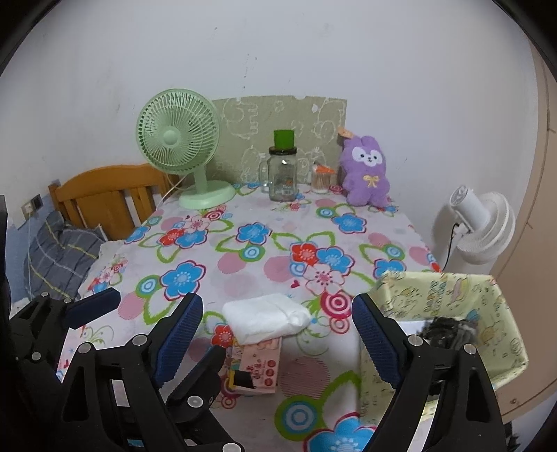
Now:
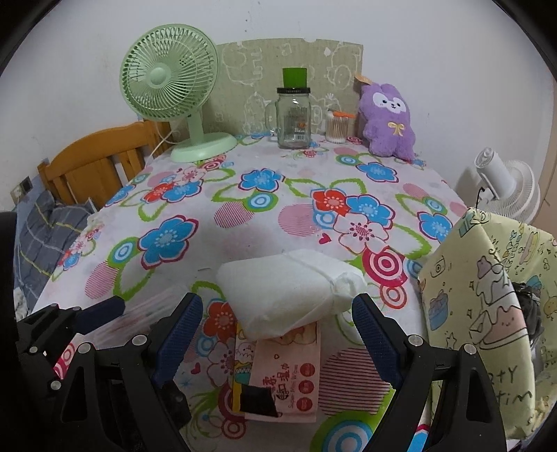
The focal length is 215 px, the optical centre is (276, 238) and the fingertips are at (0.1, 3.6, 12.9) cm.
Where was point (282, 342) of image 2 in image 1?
[258, 348]
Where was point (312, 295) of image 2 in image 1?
[274, 323]
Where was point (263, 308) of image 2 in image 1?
[247, 328]
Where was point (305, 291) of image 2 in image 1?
[270, 320]
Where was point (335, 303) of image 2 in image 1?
[290, 328]
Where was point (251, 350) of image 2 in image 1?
[240, 352]
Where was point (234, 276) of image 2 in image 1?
[232, 310]
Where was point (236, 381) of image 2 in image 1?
[231, 369]
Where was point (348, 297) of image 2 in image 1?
[298, 325]
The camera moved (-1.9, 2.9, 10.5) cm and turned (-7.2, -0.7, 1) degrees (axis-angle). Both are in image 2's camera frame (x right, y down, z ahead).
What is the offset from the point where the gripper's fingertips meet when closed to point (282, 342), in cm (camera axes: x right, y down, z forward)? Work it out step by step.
In image 1: (258, 348)
Lens distortion: too large to triangulate
Estimated depth ≈ 12.0 cm
Right of the camera ≈ 0.3 cm
Down from the camera ≈ 6.4 cm
Offset = (right, down, depth) - fingertips = (0.3, 6.4, 12.0) - (0.1, 3.6, 12.9) = (0.2, 2.8, -0.9) cm
Would the fingertips close on that exact spot? no
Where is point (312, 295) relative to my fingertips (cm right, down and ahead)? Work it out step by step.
In image 1: (274, 323)
Lens distortion: small
Corrected for the turn = (274, 323) rotated by (7.2, 0.7, -1) degrees = (278, 293)
Parallax in x = 278 - 312 = -34 px
Pixels from centre = 278 - 276 = 2 px
Depth = (focal length · move right - pixels from centre · move ahead) / parallax = (215 · (-1.9) - 2 · 10.5) / (-34) = (-408.5 - 21) / (-34) = -429.5 / (-34) = 12.6 cm
Right of the camera ≈ 2.1 cm
Down from the camera ≈ 3.5 cm
Offset = (right, down, depth) - fingertips = (2.1, 3.5, 12.6) - (0.1, 3.6, 12.9) = (2.0, -0.1, -0.3) cm
Would the fingertips close on that exact spot? maybe
